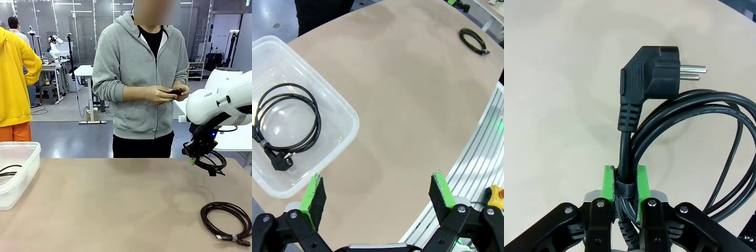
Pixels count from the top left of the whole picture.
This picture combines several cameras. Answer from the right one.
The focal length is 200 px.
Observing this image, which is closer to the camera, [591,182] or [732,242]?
[732,242]

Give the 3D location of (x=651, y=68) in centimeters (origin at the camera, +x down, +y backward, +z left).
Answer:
(-3.3, -11.3, -1.3)

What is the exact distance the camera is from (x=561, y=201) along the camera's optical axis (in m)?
0.297

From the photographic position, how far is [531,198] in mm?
296

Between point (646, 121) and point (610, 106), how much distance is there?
136mm

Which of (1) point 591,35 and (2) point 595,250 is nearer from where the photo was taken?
(2) point 595,250

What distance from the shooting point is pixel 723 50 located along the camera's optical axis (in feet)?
0.823

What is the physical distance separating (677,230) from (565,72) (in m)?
0.231

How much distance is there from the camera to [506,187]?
11.49 inches

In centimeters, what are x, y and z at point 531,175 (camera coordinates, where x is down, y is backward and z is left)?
(7.8, -28.6, 15.6)

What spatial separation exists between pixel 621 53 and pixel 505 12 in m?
0.194

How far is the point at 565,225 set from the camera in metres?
0.093

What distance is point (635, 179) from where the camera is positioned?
0.144 metres

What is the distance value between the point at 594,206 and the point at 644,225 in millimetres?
29

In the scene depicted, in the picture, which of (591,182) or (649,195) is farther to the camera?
(591,182)

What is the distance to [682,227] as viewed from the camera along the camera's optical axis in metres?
0.100

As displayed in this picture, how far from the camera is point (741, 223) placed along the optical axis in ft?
1.046
